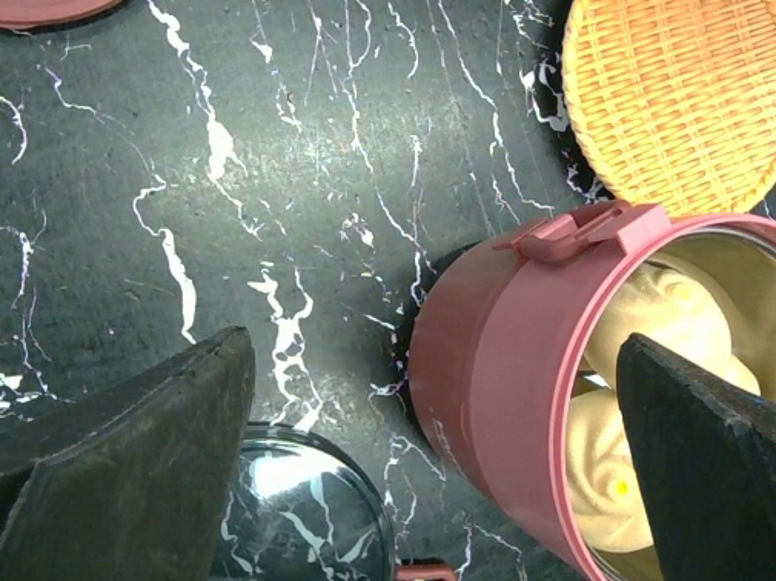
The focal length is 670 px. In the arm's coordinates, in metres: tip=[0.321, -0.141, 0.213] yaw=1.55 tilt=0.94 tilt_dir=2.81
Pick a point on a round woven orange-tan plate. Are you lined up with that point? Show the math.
Round woven orange-tan plate: at (683, 79)
Spot straight below the gripper: (284, 298)
Offset right in the image ≈ 0.239 m
Offset up in the image ≈ 0.133 m
Image right, in the arm's axes = (cos(yaw), sin(yaw)) = (cos(1.55), sin(1.55)) = (0.021, 1.000)
Image up, in the arm's axes = (-sin(yaw), cos(yaw)) = (-1.000, 0.021)
Move = offset right × image right + offset up × image up = 0.239 × (0.021, 1.000) + 0.133 × (-1.000, 0.021) = (-0.128, 0.242) m
New position = tip + move = (0.321, -0.141) + (-0.128, 0.242) = (0.193, 0.101) m
Distance to move = √((-0.128)² + 0.242²) = 0.274 m
Lined up (within 0.02 m)? 0.274 ≥ 0.02, so no
